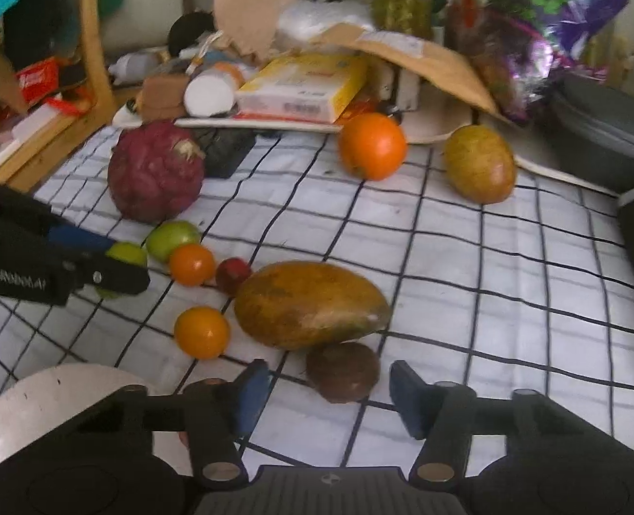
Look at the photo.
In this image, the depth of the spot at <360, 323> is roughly 168 millimetres.
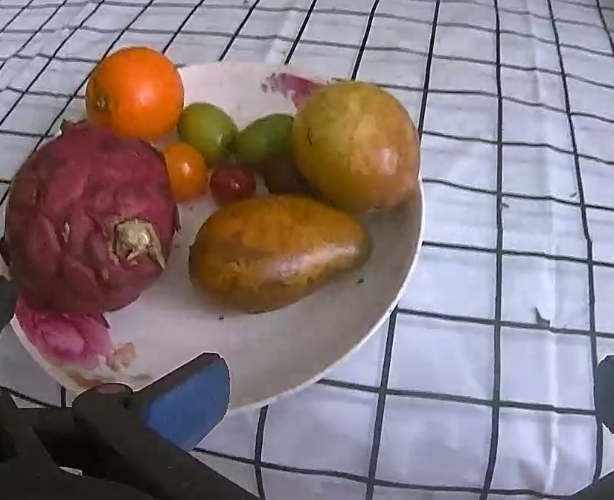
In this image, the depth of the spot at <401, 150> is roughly 222 millimetres.
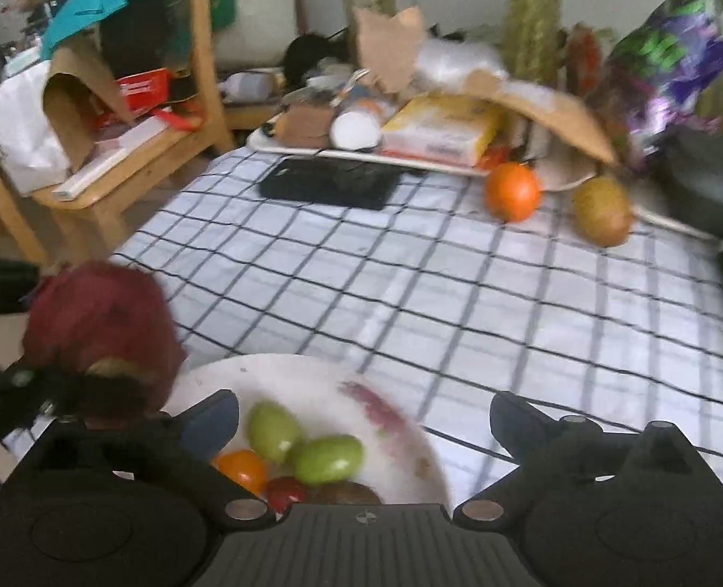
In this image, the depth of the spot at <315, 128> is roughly 441 millimetres.
